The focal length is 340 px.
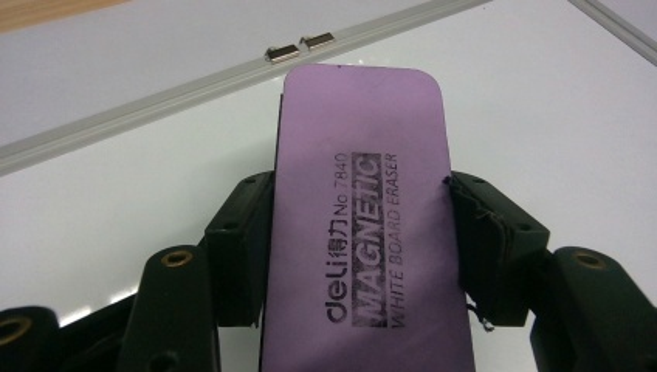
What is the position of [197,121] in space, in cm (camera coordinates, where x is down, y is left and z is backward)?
(-3.6, 7.2, -18.5)

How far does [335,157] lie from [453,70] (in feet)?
0.511

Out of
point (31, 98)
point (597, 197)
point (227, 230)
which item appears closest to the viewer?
point (227, 230)

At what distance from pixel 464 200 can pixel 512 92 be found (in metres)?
0.158

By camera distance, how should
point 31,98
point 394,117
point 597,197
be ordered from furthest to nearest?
point 31,98, point 597,197, point 394,117

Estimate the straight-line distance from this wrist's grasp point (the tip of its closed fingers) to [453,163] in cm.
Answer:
8.8

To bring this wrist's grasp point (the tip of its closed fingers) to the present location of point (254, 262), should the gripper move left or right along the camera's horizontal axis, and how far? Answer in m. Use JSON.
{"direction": "left", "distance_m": 0.025}

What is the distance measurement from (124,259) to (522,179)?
0.650ft

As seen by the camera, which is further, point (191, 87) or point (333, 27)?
point (333, 27)

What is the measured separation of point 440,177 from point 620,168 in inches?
6.23

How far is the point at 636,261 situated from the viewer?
6.19 inches

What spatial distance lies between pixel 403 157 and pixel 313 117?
0.089ft

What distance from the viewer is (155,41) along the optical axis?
0.224 meters

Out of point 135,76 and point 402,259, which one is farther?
point 135,76

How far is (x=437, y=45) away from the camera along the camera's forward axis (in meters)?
0.219

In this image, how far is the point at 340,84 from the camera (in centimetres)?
9.8

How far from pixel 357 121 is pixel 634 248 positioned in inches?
6.33

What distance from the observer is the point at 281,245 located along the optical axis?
8.0cm

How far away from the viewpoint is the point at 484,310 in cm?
7.0

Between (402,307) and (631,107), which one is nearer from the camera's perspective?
(402,307)

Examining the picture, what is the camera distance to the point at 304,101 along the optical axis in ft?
0.314

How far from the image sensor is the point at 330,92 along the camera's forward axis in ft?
0.318

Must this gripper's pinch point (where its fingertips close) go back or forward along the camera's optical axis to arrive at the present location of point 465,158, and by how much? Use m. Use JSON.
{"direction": "forward", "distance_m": 0.066}

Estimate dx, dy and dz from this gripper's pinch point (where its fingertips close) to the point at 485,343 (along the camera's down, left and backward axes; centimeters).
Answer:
(5.8, -5.6, -2.5)

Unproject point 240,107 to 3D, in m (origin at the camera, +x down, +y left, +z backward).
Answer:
(-0.044, 0.049, -0.190)

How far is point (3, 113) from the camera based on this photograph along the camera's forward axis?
19.2 cm

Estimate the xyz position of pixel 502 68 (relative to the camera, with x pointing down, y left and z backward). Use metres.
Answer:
(-0.074, -0.110, -0.212)
